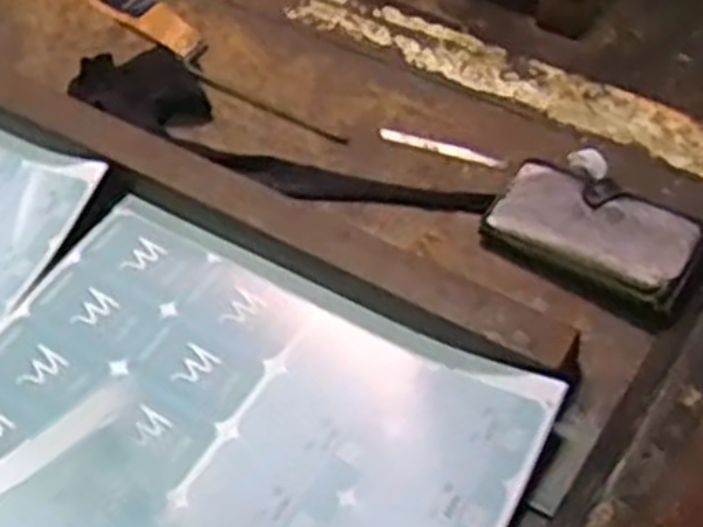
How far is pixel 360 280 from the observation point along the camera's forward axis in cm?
70.1

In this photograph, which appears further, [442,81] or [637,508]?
[442,81]

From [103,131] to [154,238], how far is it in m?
0.09

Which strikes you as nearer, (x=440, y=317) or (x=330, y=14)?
(x=440, y=317)

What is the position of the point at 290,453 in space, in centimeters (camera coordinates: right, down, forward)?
(-4.0, 12.6, 66.9)

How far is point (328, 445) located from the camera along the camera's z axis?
0.67 m

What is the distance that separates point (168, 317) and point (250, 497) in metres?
0.16

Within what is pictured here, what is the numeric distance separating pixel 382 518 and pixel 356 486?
0.03 m

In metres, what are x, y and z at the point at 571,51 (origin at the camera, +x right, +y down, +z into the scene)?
(0.452, -0.436, 2.030)

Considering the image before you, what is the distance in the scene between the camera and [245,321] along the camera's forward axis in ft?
2.40

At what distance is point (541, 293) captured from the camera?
72.4 centimetres

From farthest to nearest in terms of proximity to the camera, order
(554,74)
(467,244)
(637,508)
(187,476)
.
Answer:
(554,74) → (467,244) → (187,476) → (637,508)

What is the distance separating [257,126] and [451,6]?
52.73 inches

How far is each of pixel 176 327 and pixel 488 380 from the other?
9.19 inches

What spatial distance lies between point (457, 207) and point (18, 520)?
1.317 feet

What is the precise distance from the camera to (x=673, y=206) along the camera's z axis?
28.35 inches

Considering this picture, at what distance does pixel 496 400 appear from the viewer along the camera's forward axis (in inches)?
25.43

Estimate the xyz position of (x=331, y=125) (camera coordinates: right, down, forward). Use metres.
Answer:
(-0.016, -0.115, 0.841)

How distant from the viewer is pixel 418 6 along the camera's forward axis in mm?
2111

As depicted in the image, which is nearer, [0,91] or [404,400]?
[404,400]

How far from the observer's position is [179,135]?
0.85m

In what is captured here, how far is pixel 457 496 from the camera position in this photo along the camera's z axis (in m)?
0.63

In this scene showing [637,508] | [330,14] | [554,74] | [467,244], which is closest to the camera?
[637,508]
